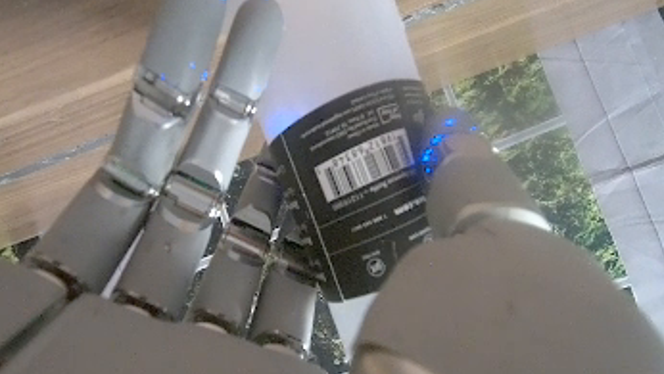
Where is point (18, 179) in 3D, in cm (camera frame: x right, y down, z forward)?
(-25.5, -0.6, 32.0)

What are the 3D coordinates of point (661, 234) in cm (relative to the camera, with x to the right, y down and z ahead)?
(38.9, 5.7, 57.3)

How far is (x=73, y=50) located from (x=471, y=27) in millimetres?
311

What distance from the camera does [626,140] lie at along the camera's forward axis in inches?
22.98

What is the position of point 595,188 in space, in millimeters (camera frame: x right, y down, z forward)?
(318, 5, 578)

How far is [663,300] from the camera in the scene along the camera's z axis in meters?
0.566

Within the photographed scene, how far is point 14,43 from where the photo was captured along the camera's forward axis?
0.171 meters

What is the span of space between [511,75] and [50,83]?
53.5 cm

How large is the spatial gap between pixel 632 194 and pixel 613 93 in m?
0.117

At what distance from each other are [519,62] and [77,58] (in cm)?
53.5

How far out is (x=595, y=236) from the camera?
1.879 ft

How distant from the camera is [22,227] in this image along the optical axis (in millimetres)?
473

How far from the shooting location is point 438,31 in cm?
36.8

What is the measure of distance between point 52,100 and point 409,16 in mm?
233

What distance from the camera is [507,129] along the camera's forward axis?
1.917 ft

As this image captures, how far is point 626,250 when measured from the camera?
57.1cm

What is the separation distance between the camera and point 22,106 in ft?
0.719

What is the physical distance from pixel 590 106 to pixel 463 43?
0.839ft
